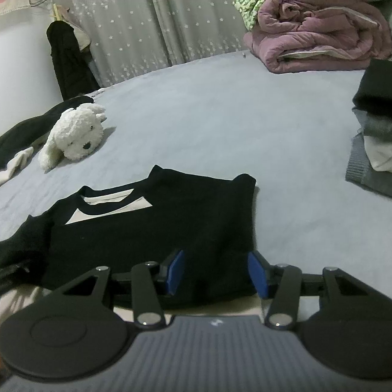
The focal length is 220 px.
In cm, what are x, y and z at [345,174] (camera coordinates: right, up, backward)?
(18.0, 2.7, -22.6)

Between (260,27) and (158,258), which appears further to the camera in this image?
(260,27)

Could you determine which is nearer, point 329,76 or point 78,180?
point 78,180

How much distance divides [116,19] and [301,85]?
7.284 ft

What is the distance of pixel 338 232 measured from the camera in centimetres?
18.6

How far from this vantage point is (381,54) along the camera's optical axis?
1.516 feet

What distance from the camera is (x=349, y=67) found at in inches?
20.79

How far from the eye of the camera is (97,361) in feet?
0.122

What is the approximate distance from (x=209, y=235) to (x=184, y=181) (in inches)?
4.16

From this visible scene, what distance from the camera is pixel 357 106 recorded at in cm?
16.7

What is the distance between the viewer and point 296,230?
0.670ft

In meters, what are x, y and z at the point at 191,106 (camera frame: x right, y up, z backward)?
(-0.013, 0.223, -0.531)

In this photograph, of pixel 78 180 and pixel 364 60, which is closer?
pixel 78 180

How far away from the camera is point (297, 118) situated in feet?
1.187

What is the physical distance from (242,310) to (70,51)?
2.644 metres

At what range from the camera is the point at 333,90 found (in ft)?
1.389

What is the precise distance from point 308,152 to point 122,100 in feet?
2.630
